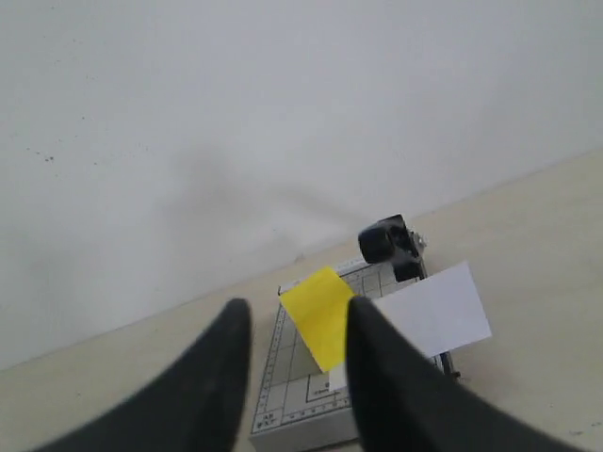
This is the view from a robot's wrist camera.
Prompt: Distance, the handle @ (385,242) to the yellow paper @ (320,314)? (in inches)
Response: 7.0

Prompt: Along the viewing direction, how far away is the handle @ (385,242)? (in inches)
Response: 10.3

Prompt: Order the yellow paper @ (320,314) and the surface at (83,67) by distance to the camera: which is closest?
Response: yellow paper @ (320,314)

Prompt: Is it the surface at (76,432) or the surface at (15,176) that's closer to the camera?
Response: surface at (76,432)

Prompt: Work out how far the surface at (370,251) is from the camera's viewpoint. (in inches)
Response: 10.2

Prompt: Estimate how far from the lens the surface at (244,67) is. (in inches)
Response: 24.5

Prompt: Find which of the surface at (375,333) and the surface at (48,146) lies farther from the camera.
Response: surface at (48,146)

